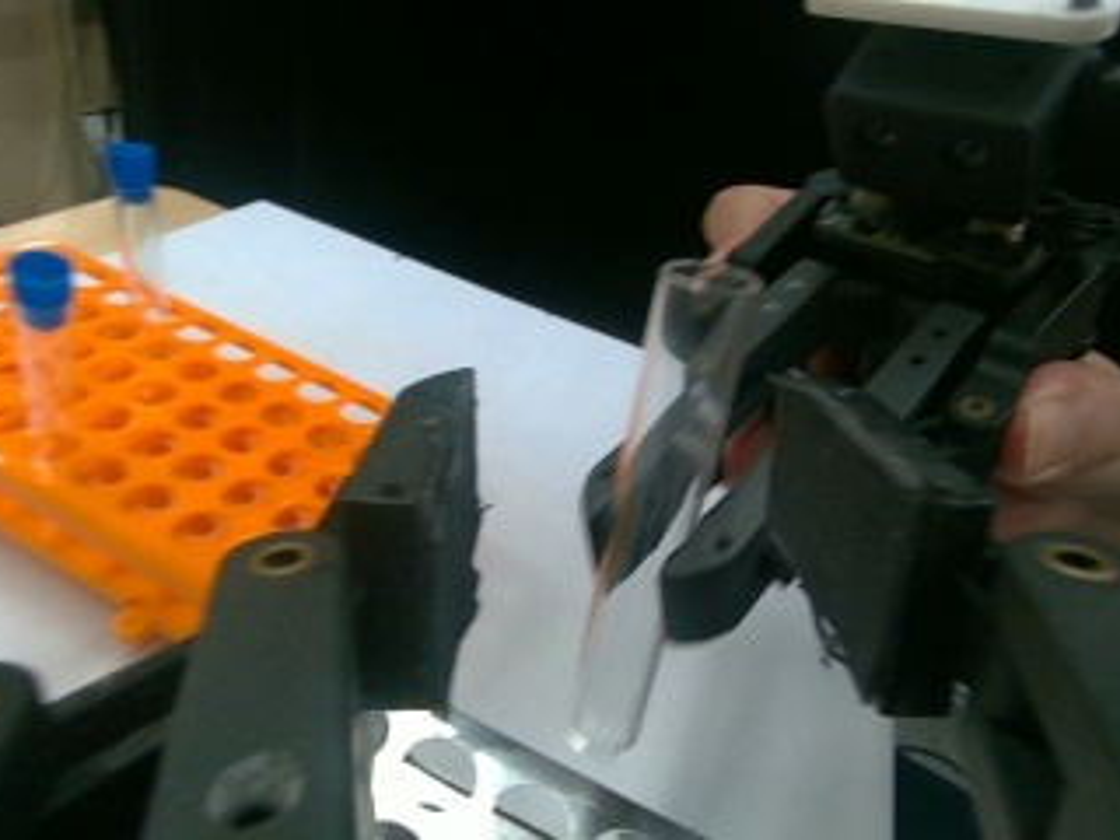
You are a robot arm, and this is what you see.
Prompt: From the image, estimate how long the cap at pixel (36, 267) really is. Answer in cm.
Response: About 2.2 centimeters.

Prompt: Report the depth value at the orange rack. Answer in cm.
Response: Around 28.4 centimeters.

